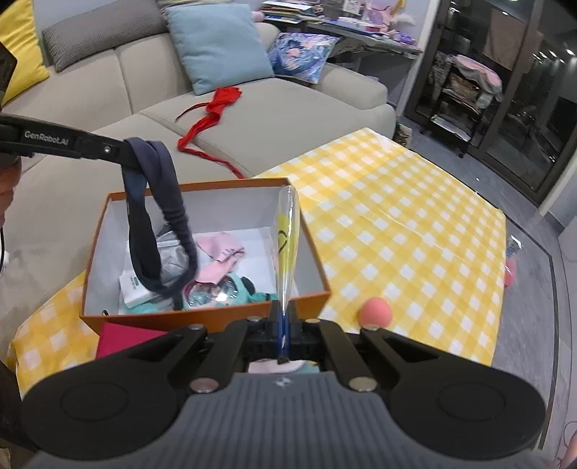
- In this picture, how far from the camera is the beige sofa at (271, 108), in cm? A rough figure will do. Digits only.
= 86
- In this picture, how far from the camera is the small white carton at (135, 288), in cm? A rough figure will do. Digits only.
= 36
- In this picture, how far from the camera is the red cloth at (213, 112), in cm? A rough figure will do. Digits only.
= 72
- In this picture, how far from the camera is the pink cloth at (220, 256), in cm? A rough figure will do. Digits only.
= 41
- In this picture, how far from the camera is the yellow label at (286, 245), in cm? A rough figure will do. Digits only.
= 14
